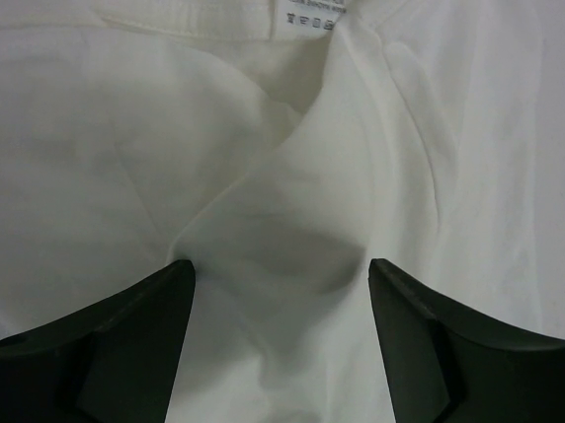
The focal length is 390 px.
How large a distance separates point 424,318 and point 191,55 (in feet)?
0.359

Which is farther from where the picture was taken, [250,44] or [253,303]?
[253,303]

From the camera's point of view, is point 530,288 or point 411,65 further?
point 530,288

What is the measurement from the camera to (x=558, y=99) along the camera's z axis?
0.190 metres

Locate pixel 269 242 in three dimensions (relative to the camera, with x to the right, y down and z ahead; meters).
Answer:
(-0.005, 0.012, 0.152)

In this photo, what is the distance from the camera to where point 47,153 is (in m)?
0.125

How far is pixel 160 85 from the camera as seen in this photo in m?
0.131

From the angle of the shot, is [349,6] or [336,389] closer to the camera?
[349,6]

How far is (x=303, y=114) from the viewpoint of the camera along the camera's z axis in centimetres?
14.7

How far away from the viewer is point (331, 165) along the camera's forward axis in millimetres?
152

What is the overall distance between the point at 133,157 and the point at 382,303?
0.323ft

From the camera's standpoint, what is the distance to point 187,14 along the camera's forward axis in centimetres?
12.7

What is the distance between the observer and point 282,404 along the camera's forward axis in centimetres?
17.1

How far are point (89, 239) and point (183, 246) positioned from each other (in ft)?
0.105

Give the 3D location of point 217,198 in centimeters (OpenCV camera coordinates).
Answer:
(-2.4, -0.5, 14.4)

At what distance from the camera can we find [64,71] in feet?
0.394

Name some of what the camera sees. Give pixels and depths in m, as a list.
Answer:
- small label (315, 1): 0.138 m
- t-shirt (124, 161): 0.135 m

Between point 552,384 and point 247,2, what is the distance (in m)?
0.133
